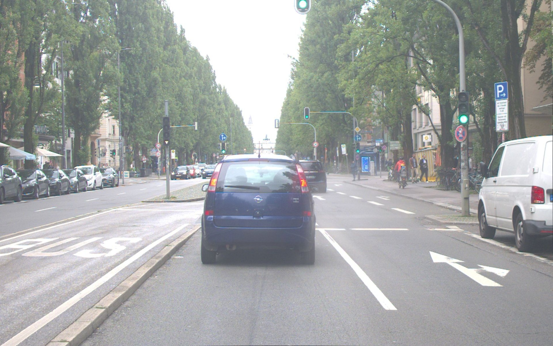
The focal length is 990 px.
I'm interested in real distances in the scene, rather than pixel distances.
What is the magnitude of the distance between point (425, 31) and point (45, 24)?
90.2 ft

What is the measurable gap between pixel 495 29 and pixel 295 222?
3154cm

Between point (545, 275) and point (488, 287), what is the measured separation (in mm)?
1910

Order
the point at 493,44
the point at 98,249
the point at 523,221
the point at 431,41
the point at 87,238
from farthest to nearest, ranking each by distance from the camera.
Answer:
the point at 431,41 > the point at 493,44 > the point at 87,238 > the point at 523,221 > the point at 98,249

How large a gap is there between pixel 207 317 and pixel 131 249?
21.0 feet

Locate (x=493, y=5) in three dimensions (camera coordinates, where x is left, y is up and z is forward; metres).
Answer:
(-8.47, 6.27, 38.12)

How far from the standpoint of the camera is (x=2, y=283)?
444 inches

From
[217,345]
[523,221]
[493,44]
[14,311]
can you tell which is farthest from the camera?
[493,44]

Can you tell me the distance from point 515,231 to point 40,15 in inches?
1952

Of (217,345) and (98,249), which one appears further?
(98,249)

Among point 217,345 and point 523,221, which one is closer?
point 217,345

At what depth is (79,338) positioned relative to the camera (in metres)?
7.95

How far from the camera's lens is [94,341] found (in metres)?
8.28

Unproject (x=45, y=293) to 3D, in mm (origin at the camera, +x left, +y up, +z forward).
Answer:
(2474, -1323, 10653)

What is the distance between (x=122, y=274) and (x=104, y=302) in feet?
8.44

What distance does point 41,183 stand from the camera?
47.0 metres

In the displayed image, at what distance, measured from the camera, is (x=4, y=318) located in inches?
348

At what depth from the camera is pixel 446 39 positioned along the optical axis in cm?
4604

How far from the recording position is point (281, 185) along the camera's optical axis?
1424cm

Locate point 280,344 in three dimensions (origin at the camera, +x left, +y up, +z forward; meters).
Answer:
(-0.05, -1.45, 8.23)

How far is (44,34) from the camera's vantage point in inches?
2652

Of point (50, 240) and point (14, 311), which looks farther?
point (50, 240)

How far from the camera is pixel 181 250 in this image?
15956 millimetres
